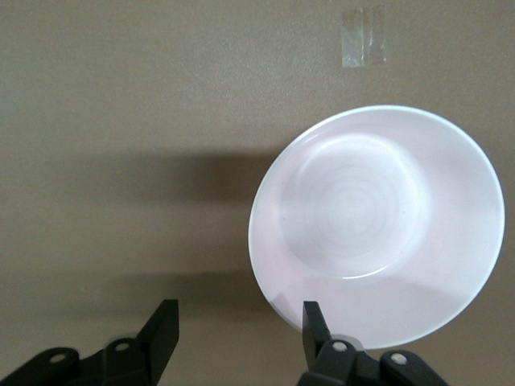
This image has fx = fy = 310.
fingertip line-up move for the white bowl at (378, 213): 0.08 metres right and 0.05 metres up
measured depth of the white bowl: 0.19 metres
